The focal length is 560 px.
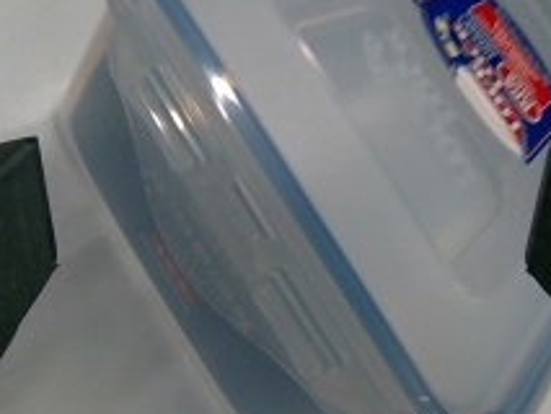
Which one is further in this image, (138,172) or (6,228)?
(138,172)

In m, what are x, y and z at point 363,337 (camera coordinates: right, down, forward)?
(0.015, 0.022, 0.097)

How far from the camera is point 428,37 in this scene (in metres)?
0.143

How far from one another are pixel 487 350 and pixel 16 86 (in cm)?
13.4

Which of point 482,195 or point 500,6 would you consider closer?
point 482,195

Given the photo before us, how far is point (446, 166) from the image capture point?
0.412 feet

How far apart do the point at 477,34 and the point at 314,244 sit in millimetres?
95

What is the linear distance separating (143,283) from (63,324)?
2.4 centimetres

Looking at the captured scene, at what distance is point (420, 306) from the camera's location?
105 millimetres

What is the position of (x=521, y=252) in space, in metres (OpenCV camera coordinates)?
(0.055, 0.010, 0.129)

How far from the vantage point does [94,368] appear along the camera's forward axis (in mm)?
135

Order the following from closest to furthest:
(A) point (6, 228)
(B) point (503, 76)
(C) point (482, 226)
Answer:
(A) point (6, 228) → (C) point (482, 226) → (B) point (503, 76)

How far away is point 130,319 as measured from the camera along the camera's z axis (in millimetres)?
145

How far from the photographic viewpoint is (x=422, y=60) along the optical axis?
0.137 metres

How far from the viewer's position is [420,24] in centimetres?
14.3

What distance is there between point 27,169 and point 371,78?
2.88 inches

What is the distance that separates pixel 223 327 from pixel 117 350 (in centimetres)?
2.9

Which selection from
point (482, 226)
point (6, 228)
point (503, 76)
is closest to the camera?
point (6, 228)

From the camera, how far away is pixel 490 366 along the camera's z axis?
0.358 ft

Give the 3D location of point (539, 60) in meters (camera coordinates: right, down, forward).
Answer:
(0.082, -0.045, 0.175)

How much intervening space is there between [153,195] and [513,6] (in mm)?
135

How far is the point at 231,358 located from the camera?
136mm

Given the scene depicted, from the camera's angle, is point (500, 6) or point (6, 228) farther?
point (500, 6)
